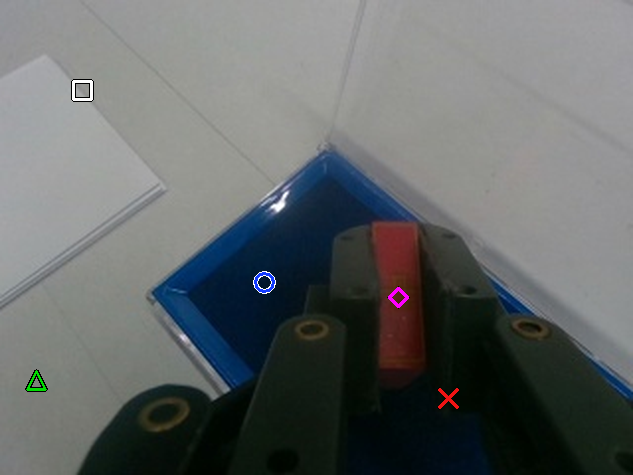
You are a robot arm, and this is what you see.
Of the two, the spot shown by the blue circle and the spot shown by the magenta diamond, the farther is the spot shown by the blue circle.
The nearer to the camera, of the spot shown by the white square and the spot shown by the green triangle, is the spot shown by the green triangle.
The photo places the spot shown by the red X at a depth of 7.7 centimeters.
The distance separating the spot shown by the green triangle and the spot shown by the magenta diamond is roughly 13.2 centimeters.
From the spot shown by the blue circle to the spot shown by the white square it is 14.5 centimeters.
